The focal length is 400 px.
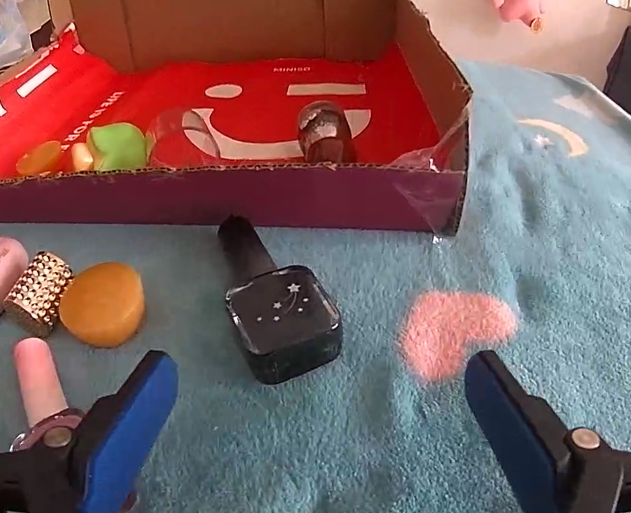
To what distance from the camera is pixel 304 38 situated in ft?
1.153

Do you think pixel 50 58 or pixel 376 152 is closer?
pixel 376 152

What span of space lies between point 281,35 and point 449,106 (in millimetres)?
259

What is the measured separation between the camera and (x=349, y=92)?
308mm

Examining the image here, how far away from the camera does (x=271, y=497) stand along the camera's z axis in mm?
104

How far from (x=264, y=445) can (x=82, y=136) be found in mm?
284

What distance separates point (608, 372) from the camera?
12.4 centimetres

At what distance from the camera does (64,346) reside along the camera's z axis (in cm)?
14.3

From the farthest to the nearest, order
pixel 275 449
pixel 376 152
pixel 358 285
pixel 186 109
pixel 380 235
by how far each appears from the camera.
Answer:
pixel 186 109 > pixel 376 152 > pixel 380 235 > pixel 358 285 > pixel 275 449

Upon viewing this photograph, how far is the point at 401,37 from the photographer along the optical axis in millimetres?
305

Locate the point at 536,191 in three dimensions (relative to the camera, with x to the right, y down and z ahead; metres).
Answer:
(0.131, -0.038, 0.211)

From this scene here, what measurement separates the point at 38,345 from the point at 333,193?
0.137 metres

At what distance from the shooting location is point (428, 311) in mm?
154

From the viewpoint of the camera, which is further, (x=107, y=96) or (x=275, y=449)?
(x=107, y=96)

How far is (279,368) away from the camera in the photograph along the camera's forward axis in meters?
0.129

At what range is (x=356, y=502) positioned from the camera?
0.103m

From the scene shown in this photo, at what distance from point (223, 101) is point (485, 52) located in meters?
1.097

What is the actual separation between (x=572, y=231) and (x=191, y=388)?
0.198m

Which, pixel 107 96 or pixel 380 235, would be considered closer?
pixel 380 235

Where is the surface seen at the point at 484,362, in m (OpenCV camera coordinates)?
(0.044, 0.028, 0.095)

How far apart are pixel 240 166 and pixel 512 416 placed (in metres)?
0.128

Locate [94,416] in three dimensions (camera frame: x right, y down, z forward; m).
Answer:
(-0.050, 0.036, 0.076)

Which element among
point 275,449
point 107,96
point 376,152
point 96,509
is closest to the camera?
point 96,509
